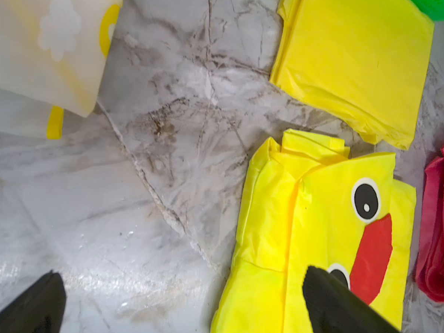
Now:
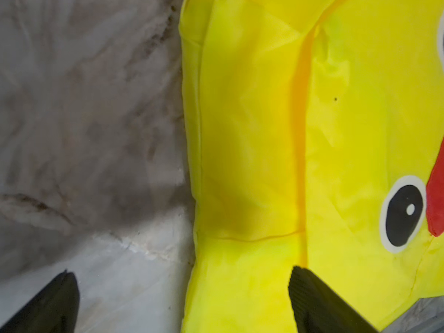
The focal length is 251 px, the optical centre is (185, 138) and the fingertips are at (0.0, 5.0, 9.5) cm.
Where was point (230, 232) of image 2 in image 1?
[251, 259]
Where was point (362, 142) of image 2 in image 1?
[315, 232]
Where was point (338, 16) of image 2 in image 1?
[309, 177]
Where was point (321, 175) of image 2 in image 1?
[297, 242]
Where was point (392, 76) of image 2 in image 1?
[329, 206]
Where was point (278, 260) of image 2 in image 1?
[271, 285]
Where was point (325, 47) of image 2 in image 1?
[303, 186]
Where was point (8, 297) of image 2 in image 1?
[148, 258]
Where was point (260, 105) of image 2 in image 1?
[277, 201]
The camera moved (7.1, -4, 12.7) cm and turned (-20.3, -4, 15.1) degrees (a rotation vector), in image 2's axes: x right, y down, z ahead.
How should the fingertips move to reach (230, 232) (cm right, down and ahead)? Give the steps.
In image 1: (251, 259)
Lens distortion: small, but non-square pixels can throw off triangulation
Depth by eye ~ 10.5 cm
Right of the camera ~ 1.9 cm
Down from the camera ~ 3.7 cm
Offset = (right, down, depth) - fingertips = (1.9, 3.7, 10.5) - (0.0, 5.0, 9.5) = (1.9, -1.3, 1.0) cm
Would closing now pinch that exact spot? maybe
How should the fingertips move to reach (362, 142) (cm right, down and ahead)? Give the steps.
In image 1: (315, 232)
Lens distortion: small, but non-square pixels can throw off triangulation
Depth by eye ~ 11.0 cm
Right of the camera = (x - centre x) * depth / focal length = (362 - 185) * 11.0 / 251 = 7.8 cm
Down from the camera = (y - centre y) * depth / focal length = (142 - 138) * 11.0 / 251 = 0.2 cm
Offset = (right, down, depth) - fingertips = (7.8, 0.2, 11.0) - (0.0, 5.0, 9.5) = (7.8, -4.8, 1.5) cm
Would closing now pinch that exact spot? no
